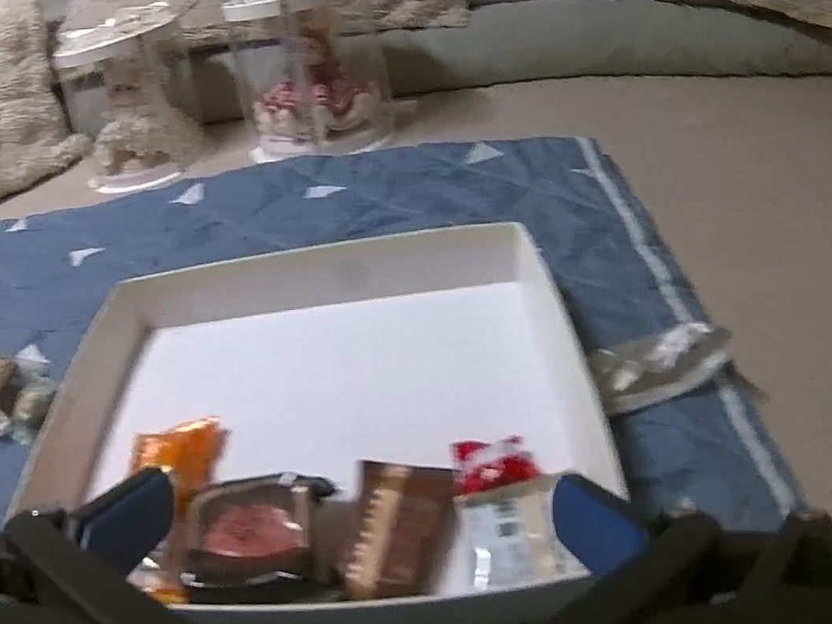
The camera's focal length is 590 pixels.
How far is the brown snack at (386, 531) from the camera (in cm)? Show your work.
Physical size ≈ 4.8 cm
Edges: (354, 524), (447, 544)
Size in the image = √((447 − 354)² + (544 − 524)²) = 95 px
Depth = focal length × physical size ÷ size in the image = 590 × 4.8 ÷ 95 = 29.8 cm
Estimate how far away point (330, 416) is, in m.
0.364
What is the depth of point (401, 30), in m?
0.804
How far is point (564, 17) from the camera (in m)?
0.779
